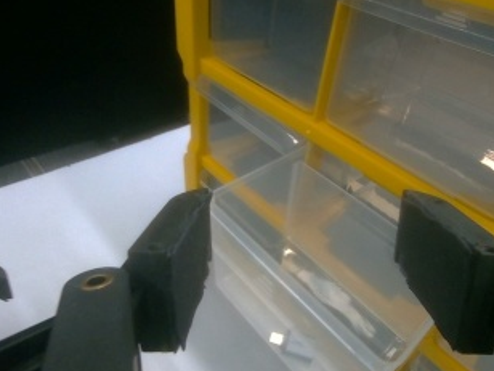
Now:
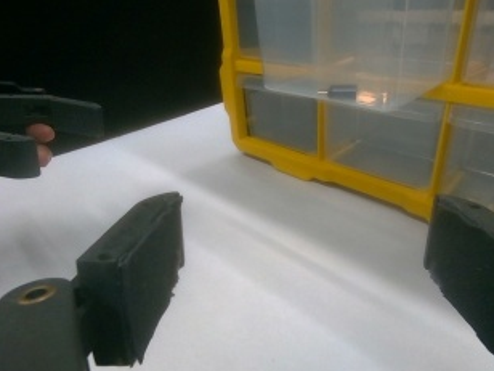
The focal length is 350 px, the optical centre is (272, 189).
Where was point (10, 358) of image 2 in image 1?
on the gripper
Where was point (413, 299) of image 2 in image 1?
out of view
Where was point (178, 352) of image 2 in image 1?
out of view
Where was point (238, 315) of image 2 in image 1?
out of view
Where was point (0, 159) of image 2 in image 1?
moved
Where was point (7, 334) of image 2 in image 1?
on the gripper
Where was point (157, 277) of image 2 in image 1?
on the gripper
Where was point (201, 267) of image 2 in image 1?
out of view
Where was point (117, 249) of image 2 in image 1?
on the gripper
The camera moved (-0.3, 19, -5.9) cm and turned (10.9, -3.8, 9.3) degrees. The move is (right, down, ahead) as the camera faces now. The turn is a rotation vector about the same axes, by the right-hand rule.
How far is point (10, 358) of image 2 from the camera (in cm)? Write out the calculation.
Match in image 1: it moves with the camera, so can't triangulate
Depth: about 4.8 cm
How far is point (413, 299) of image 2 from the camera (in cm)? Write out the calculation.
Match in image 1: out of view, so can't triangulate
Depth: about 23.9 cm
